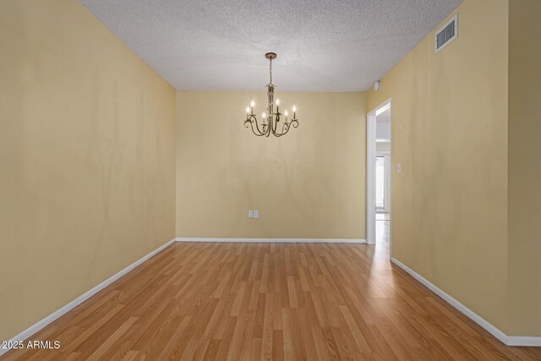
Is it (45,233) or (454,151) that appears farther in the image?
(454,151)

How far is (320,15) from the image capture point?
259 centimetres

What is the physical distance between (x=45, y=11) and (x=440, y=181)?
3658mm

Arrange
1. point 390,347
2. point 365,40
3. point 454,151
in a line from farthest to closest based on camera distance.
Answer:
point 365,40 > point 454,151 > point 390,347

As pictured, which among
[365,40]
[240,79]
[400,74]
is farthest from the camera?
[240,79]

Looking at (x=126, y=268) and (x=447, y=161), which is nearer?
(x=447, y=161)

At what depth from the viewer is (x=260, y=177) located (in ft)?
16.0

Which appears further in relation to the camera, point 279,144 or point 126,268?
point 279,144

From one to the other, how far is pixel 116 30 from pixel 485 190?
149 inches

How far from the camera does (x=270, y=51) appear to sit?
3.29 metres

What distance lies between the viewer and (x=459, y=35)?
2.43 metres

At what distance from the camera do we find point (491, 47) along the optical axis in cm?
205

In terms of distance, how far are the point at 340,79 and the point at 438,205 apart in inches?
97.4

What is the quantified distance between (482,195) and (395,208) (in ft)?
5.27

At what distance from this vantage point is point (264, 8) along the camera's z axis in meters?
2.48

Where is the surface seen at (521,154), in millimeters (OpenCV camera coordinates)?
(1751, -182, 1888)

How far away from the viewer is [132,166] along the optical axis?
11.1ft

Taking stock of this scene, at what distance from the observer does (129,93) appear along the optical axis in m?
3.30

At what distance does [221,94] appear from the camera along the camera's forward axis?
4879 mm

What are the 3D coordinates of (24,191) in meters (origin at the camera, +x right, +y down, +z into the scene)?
(-1.70, 0.08, 1.87)

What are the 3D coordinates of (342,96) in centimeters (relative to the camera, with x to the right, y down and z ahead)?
(130, -151, 488)

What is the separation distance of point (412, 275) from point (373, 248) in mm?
1309

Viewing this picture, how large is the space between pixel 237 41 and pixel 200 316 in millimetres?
2822
